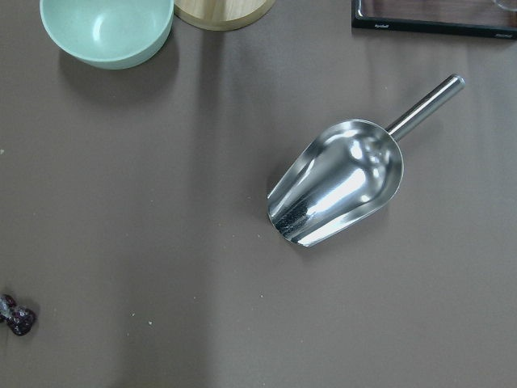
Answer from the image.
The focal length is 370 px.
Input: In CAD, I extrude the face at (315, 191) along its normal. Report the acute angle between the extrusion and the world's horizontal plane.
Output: 81°.
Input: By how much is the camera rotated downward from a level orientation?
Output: 81°.
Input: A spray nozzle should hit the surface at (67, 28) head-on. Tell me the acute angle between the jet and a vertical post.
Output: 60°.
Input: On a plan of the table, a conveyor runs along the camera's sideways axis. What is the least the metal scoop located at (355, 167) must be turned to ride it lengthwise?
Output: 44°.
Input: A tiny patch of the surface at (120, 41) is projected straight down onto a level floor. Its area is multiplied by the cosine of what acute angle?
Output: 2°.
